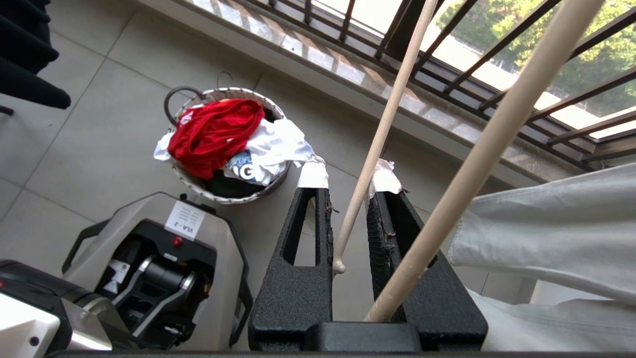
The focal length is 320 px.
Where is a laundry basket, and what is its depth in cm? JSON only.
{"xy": [232, 92], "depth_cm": 101.2}
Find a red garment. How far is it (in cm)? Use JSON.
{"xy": [210, 137], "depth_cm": 90.2}
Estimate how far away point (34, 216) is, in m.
1.25
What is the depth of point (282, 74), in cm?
132.8
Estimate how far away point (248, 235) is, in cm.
128.7
